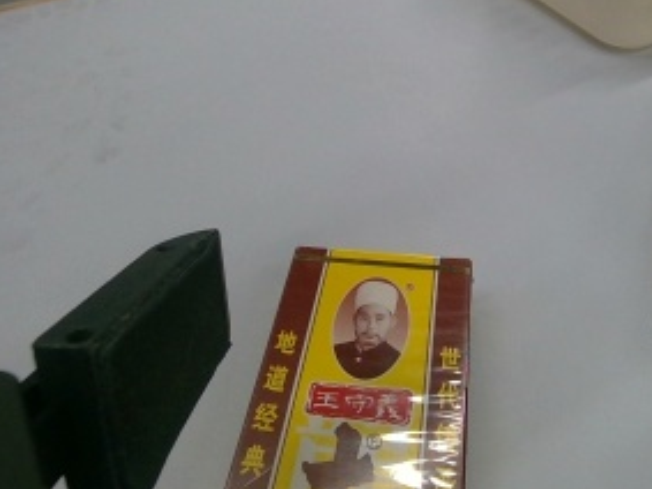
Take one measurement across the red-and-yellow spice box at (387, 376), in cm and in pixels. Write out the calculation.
Actual size ≈ 5.6 cm
Edges: (261, 371), (466, 380)
Size in the image = sqrt((466 - 261)^2 + (380 - 371)^2) = 205 px
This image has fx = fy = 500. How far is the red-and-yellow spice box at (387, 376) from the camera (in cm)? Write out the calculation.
Depth = focal length * actual size / size in the image = 500 * 5.6 / 205 = 13.7 cm
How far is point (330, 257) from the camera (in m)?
0.16
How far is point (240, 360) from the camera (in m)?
0.17
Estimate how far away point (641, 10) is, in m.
0.24
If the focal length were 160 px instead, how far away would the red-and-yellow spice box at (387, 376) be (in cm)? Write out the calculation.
Depth = focal length * actual size / size in the image = 160 * 5.6 / 205 = 4.4 cm
